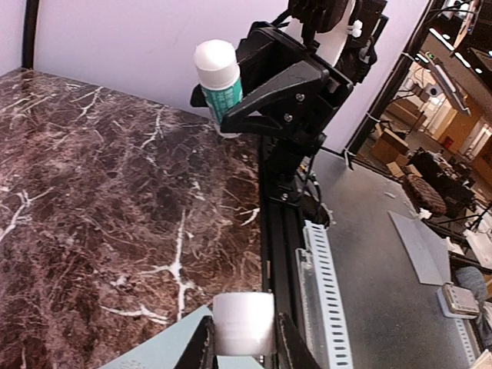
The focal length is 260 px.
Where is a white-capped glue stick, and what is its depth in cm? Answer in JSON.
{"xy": [216, 61], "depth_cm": 11.8}
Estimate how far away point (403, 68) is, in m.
0.56
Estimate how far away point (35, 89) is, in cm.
45.6
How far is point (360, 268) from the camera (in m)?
0.41
